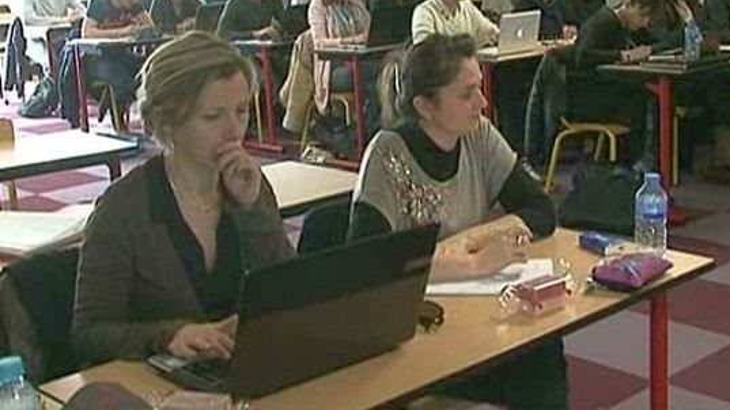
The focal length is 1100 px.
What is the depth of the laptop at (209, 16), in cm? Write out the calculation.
Opposite edges: (195, 28), (224, 3)
Physical size ≈ 29.7 cm
Size in pixels = sqrt((224 - 195)^2 + (28 - 3)^2) = 38 px
Depth = focal length * physical size / size in pixels = 1100 * 29.7 / 38 = 859.7 cm
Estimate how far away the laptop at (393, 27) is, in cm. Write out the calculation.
Opposite edges: (370, 24), (410, 24)
Physical size ≈ 25.6 cm
Size in pixels = 410 - 370 = 40 px
Depth = focal length * physical size / size in pixels = 1100 * 25.6 / 40 = 704.0 cm
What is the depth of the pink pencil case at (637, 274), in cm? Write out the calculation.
Opposite edges: (591, 279), (673, 264)
Physical size ≈ 16.6 cm
Size in pixels = sqrt((673 - 591)^2 + (279 - 264)^2) = 83 px
Depth = focal length * physical size / size in pixels = 1100 * 16.6 / 83 = 220.0 cm
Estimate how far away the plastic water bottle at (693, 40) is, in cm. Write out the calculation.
Opposite edges: (693, 19), (692, 60)
Physical size ≈ 20.8 cm
Size in pixels = sqrt((693 - 692)^2 + (60 - 19)^2) = 41 px
Depth = focal length * physical size / size in pixels = 1100 * 20.8 / 41 = 558.0 cm
